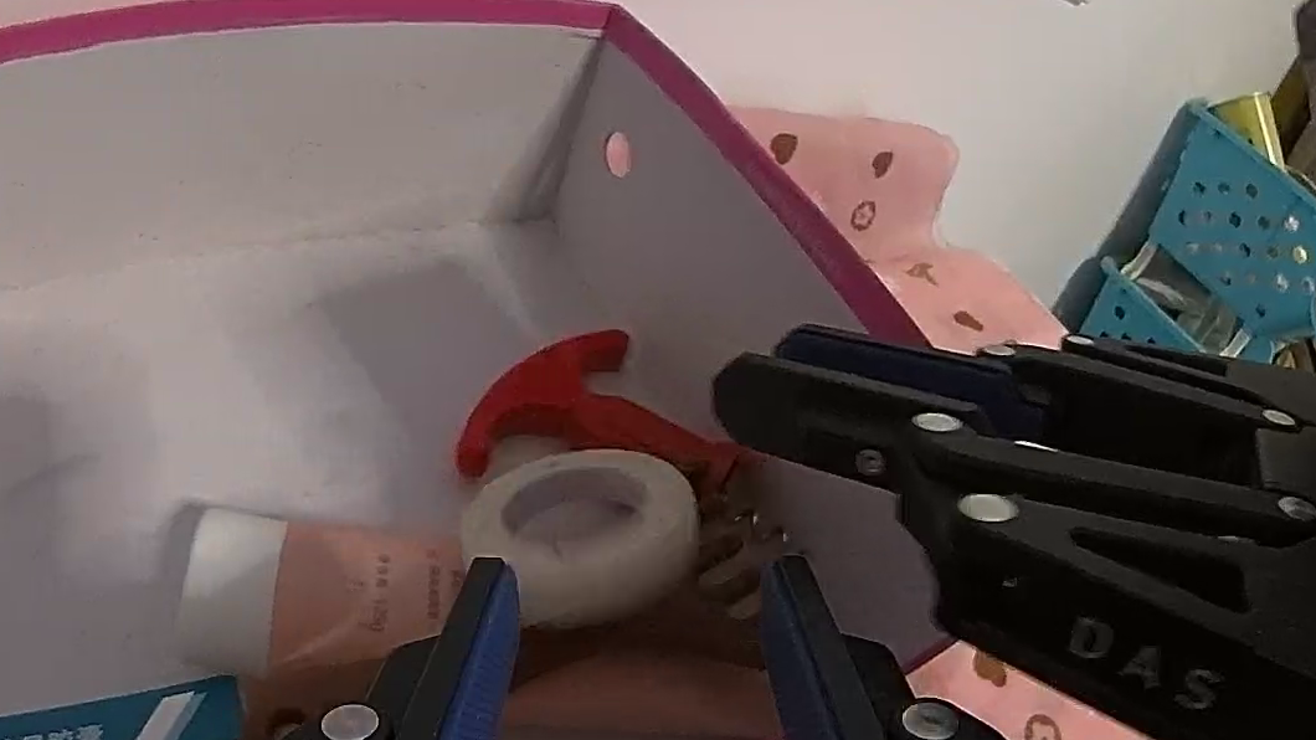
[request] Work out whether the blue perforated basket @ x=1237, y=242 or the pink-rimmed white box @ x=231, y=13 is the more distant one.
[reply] The blue perforated basket
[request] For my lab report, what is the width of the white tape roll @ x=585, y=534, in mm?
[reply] 59 millimeters
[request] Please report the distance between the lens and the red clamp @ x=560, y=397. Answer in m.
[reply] 0.246 meters
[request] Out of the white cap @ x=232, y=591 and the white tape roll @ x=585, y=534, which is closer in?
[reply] The white cap
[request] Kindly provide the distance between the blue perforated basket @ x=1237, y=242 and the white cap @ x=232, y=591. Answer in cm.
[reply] 87.9 centimeters
